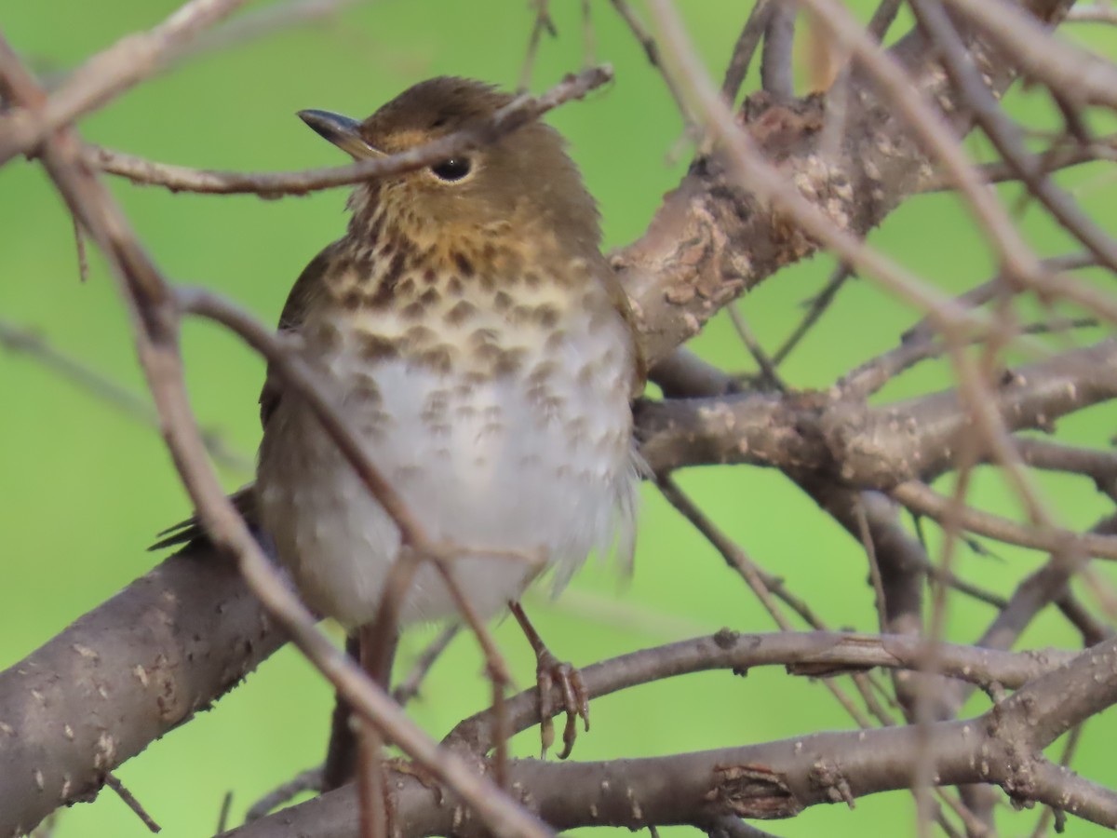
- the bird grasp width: 69 millimetres
